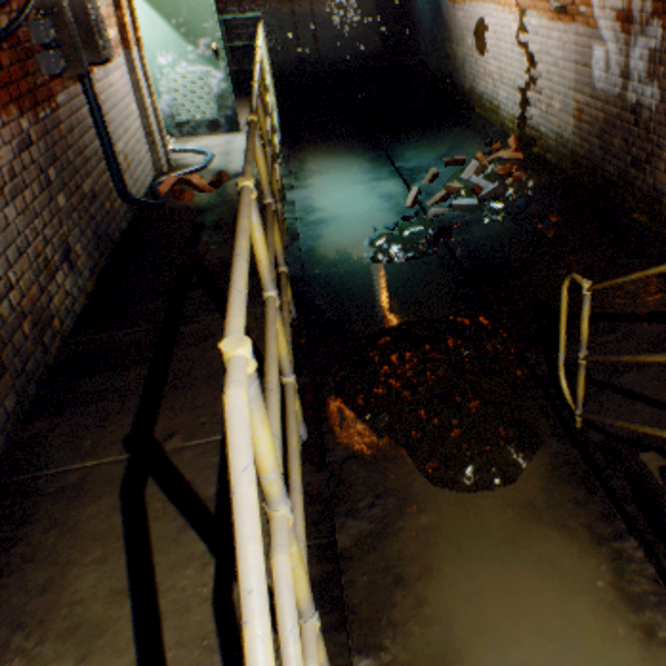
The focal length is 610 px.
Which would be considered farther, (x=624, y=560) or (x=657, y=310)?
(x=657, y=310)

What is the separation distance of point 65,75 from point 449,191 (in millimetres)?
4782

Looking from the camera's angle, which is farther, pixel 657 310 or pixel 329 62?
pixel 329 62

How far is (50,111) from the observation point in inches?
178

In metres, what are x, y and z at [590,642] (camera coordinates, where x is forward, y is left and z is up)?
(2.91, -1.27, -1.50)

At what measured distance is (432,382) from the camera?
4.61 meters

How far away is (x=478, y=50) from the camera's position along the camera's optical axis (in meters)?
8.68

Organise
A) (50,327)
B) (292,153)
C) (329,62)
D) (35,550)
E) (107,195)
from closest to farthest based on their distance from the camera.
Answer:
(35,550) < (50,327) < (107,195) < (292,153) < (329,62)

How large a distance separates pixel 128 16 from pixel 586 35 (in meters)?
4.73

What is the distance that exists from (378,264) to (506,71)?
3.48 metres

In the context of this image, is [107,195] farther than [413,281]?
No

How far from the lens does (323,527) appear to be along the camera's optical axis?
3.67m

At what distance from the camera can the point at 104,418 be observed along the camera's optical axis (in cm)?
344

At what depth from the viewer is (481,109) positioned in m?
9.26

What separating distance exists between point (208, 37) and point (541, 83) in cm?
435

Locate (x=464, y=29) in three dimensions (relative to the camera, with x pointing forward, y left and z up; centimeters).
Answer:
(933, -215, 491)

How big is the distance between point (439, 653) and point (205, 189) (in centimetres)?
501

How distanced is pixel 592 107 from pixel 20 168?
4914 mm

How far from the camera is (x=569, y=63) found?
5.96m

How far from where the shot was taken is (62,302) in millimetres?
4254

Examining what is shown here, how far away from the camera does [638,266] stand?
4985mm

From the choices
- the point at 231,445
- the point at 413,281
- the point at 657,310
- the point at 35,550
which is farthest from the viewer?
the point at 413,281

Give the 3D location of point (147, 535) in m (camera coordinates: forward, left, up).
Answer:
(2.70, 0.72, -0.81)
